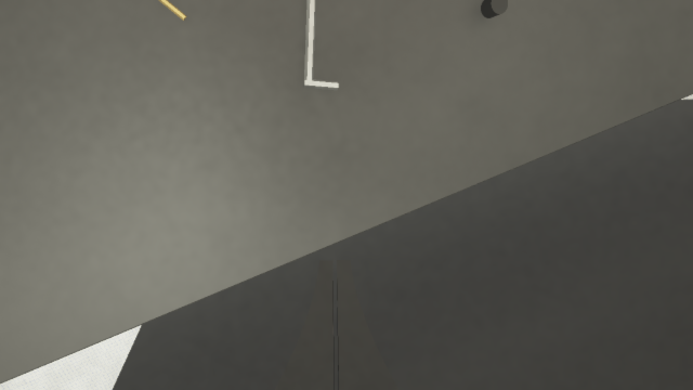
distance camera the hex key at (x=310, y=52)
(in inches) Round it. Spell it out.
fourteen inches
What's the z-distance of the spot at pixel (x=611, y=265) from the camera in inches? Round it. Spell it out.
twenty-four inches
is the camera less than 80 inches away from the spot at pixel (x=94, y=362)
yes
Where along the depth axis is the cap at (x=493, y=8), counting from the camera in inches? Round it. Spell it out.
fifteen inches
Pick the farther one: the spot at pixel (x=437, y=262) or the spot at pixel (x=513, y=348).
the spot at pixel (x=437, y=262)
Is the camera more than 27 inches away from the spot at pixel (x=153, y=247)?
no
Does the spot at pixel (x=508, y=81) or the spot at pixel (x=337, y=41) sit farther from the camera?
the spot at pixel (x=508, y=81)
